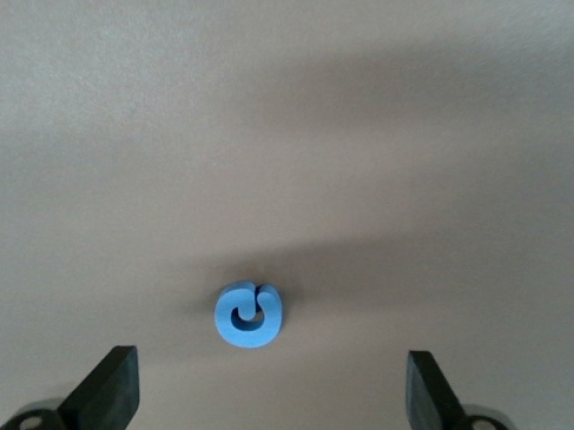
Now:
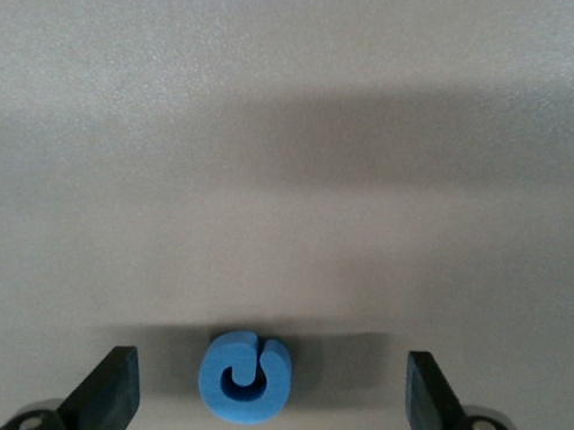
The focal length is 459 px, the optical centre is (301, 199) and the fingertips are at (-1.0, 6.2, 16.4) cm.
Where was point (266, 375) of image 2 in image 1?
[264, 310]
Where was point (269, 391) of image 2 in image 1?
[267, 322]
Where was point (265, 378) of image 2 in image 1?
[263, 312]
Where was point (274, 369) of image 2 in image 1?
[268, 305]
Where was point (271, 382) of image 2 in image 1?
[268, 315]
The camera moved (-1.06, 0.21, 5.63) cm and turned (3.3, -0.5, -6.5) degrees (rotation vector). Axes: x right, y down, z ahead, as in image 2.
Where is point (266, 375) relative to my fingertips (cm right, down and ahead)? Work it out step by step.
In image 1: (264, 310)
Lens distortion: small
With the camera's turn undone = (264, 310) rotated by (-3.3, 0.5, 6.5) degrees = (253, 333)
Shift in y = 333 − 375 = -42 px
Pixels from centre = 333 − 199 = 134 px
Depth = (focal length × move down − pixels from centre × move ahead) ÷ shift = (459 × 0.21 − 134 × 5.63) ÷ (-42) = (96.39 − 754.42) ÷ (-42) = -658.03 ÷ (-42) = 15.7 cm
Right of the camera = (x − centre x) × depth ÷ focal length = (266 − 301) × 15.7 ÷ 459 = -1.2 cm
Down from the camera = (y − centre y) × depth ÷ focal length = (375 − 199) × 15.7 ÷ 459 = 6.0 cm
Offset = (right, down, depth) − fingertips = (-1.2, 6.0, 15.7) − (-1.0, 6.2, 16.4) = (-0.2, -0.2, -0.7) cm
Would the fingertips close on that exact spot? yes
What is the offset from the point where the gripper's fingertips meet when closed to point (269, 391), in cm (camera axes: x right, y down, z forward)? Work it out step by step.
In image 1: (267, 322)
Lens distortion: small
With the camera's turn undone = (267, 322) rotated by (-3.3, 0.5, 6.5) degrees = (255, 346)
Shift in y = 346 − 391 = -45 px
Pixels from centre = 346 − 199 = 147 px
Depth = (focal length × move down − pixels from centre × move ahead) ÷ shift = (459 × 0.21 − 147 × 5.63) ÷ (-45) = (96.39 − 827.61) ÷ (-45) = -731.22 ÷ (-45) = 16.2 cm
Right of the camera = (x − centre x) × depth ÷ focal length = (269 − 301) × 16.2 ÷ 459 = -1.1 cm
Down from the camera = (y − centre y) × depth ÷ focal length = (391 − 199) × 16.2 ÷ 459 = 6.8 cm
Offset = (right, down, depth) − fingertips = (-1.1, 6.8, 16.2) − (-1.0, 6.2, 16.4) = (-0.1, 0.6, -0.2) cm
Would the fingertips close on that exact spot? yes
